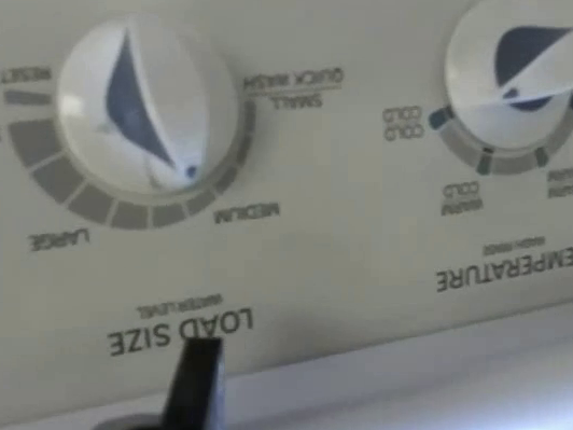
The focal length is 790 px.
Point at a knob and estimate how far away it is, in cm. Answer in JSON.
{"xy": [147, 86], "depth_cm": 16.5}
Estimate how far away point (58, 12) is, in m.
0.17
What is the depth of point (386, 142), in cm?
20.1
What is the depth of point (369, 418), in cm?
18.9
